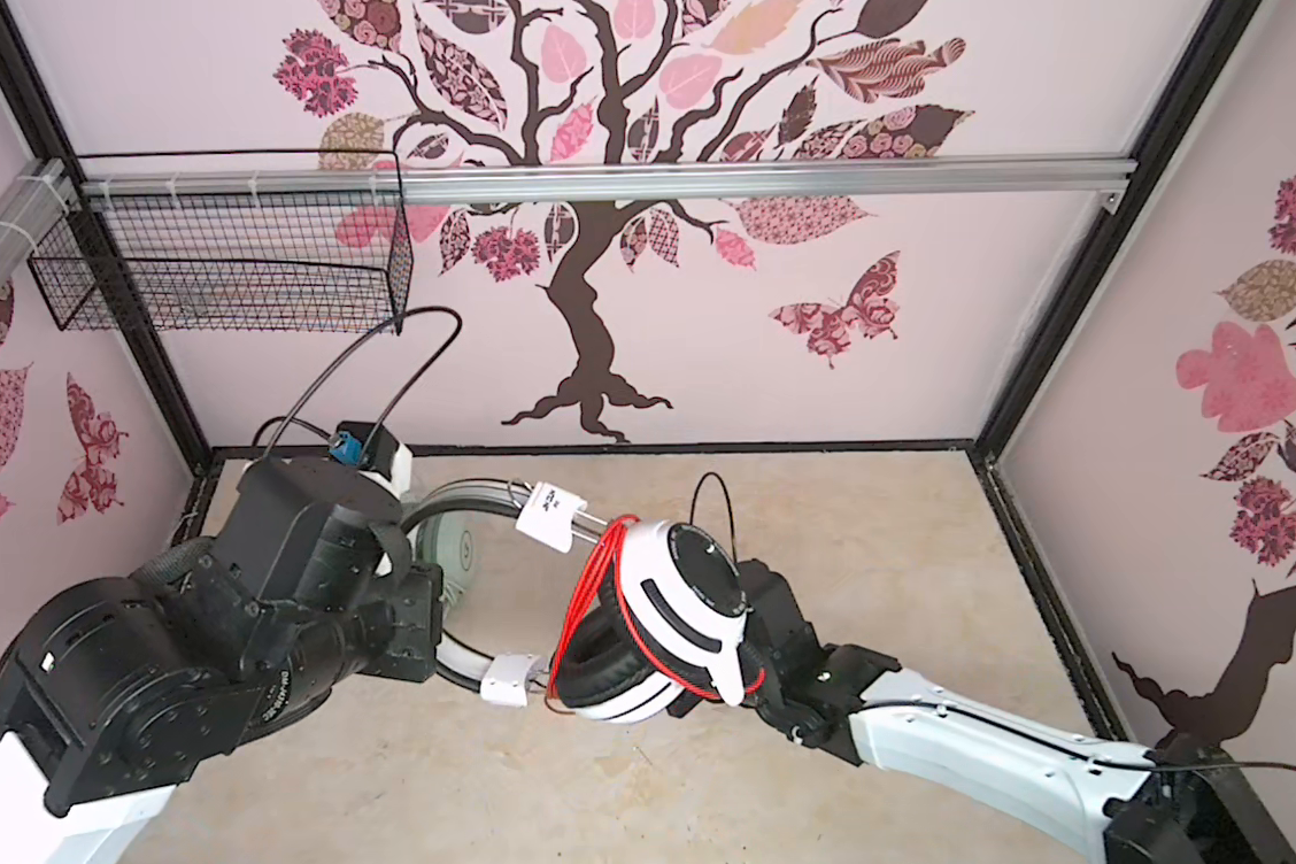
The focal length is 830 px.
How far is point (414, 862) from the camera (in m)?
0.866
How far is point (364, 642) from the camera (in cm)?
45.0
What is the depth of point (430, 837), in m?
0.877
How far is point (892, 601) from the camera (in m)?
1.072
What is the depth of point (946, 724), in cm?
55.4
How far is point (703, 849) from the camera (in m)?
0.868
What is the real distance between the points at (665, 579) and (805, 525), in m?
0.743
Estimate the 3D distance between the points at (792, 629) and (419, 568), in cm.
32.5
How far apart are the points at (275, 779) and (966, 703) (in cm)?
71.1
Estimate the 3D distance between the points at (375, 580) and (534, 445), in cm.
79.7
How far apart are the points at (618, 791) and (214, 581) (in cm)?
64.5
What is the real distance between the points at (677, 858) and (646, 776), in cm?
9.2
